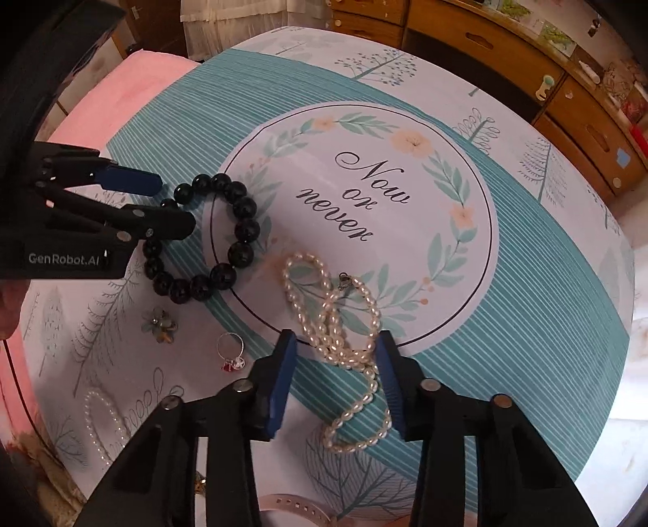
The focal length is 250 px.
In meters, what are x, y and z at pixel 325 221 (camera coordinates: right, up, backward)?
(-0.005, 0.034, -0.147)

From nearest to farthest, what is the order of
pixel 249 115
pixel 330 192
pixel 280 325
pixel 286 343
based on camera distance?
pixel 286 343 < pixel 280 325 < pixel 330 192 < pixel 249 115

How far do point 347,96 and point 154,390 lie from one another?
28.0cm

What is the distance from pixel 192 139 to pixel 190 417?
0.220 metres

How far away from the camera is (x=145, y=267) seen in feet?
0.426

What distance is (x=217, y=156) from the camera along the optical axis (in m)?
0.165

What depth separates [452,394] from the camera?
0.227ft

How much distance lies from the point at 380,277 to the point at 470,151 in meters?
0.141

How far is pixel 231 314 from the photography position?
133 mm

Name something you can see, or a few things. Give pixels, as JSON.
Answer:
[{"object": "pearl necklace", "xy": [336, 337]}]

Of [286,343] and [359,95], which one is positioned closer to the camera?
[286,343]

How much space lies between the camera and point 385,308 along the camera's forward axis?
0.134 m

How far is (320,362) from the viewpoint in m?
0.127

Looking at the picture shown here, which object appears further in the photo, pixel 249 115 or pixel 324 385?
pixel 249 115

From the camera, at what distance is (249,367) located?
0.411 feet

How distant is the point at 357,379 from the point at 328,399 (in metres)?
0.019

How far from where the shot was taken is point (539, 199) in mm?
156

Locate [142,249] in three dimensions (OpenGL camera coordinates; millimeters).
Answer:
(-145, 22, -145)
